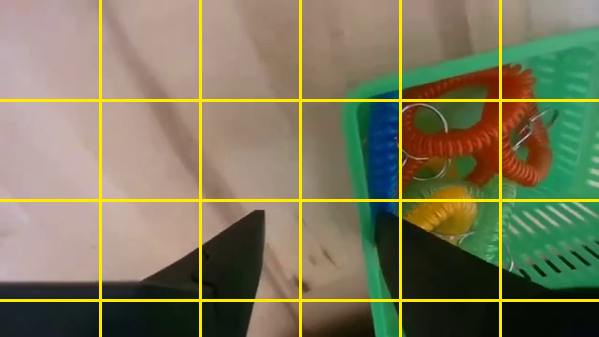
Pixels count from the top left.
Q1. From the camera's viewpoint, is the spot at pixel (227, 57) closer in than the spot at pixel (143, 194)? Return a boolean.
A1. True

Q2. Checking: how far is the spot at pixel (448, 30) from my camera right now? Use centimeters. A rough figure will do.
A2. 14 centimetres

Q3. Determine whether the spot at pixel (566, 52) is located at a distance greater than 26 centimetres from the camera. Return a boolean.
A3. False

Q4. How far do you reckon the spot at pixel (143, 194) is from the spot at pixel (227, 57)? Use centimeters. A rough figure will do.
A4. 8 centimetres

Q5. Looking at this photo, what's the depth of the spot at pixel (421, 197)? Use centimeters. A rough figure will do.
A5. 13 centimetres

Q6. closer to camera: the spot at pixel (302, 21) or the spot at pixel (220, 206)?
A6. The spot at pixel (302, 21)

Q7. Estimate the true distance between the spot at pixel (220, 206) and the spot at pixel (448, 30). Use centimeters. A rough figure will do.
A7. 14 centimetres

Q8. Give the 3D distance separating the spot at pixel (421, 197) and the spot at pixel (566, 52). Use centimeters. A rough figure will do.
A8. 10 centimetres

